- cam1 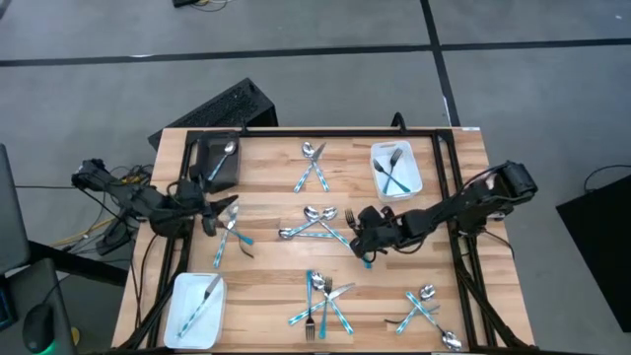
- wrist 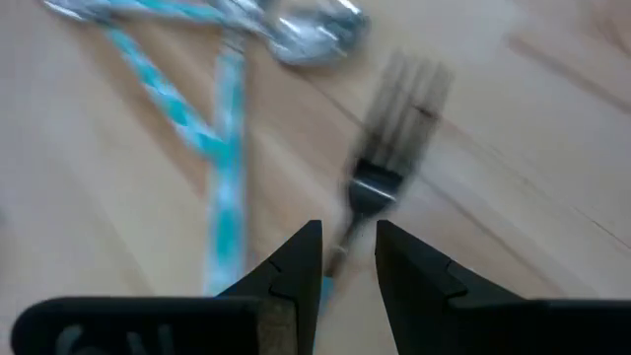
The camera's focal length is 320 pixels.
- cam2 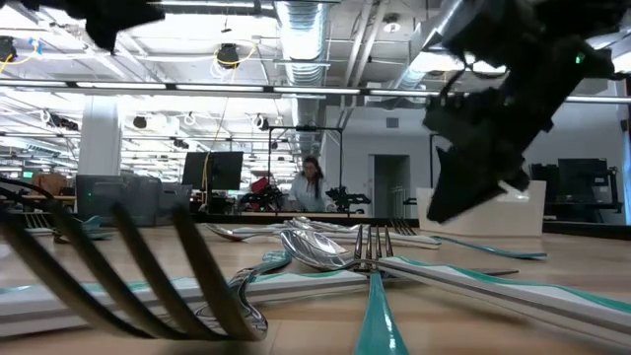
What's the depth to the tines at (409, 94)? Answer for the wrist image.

The camera sees the tines at (409, 94) at a depth of 14.9 cm.

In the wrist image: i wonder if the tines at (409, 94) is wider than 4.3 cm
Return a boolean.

False

